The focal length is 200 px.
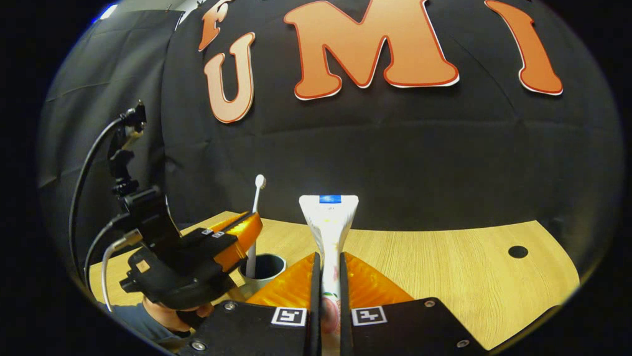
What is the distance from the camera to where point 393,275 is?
307 millimetres

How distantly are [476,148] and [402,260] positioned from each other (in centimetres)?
29.3

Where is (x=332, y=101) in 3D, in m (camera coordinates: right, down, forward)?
(0.034, -0.184, 0.395)

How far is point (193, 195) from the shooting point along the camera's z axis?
2.539ft

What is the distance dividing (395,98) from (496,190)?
31.5cm

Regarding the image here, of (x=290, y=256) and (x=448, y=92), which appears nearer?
(x=448, y=92)

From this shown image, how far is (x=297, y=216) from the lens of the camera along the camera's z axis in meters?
0.591

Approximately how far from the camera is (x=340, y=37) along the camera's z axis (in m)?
0.316

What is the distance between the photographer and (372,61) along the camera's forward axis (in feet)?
1.026

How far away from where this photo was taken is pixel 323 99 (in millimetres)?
402

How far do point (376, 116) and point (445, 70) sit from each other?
7.09 inches

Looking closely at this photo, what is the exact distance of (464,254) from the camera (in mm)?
290

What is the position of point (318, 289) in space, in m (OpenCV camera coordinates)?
(0.001, 0.069, 0.092)

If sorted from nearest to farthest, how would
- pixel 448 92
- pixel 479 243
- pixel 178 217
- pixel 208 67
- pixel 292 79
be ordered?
pixel 448 92 < pixel 479 243 < pixel 292 79 < pixel 208 67 < pixel 178 217

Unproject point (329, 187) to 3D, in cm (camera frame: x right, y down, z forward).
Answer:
(3.5, 2.7, 49.3)

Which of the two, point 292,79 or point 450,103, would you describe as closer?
point 450,103

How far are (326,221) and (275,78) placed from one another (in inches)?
17.45

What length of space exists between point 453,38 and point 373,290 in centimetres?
44.3

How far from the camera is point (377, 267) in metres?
0.340

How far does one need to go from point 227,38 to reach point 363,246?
831 mm

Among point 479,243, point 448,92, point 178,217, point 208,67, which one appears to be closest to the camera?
point 448,92

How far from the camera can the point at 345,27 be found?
29.8cm

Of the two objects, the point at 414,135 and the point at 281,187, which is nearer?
the point at 414,135
